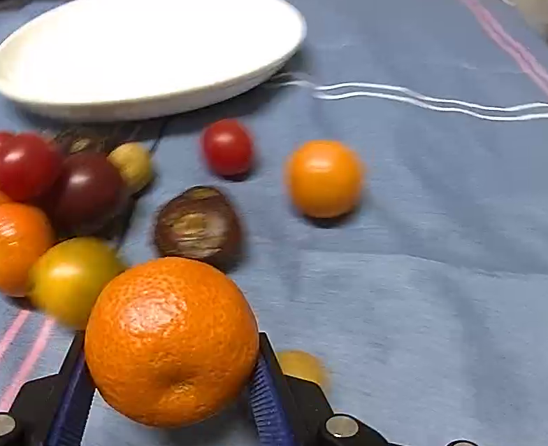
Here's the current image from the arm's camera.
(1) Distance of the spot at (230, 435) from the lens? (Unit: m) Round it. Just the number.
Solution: 0.14
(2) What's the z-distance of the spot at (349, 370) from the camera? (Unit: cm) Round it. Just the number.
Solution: 16
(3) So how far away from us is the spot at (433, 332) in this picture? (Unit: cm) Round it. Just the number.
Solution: 17
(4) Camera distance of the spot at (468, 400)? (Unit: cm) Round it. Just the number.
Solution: 15
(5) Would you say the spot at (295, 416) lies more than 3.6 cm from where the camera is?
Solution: yep
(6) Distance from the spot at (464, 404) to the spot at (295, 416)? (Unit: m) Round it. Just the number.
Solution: 0.11
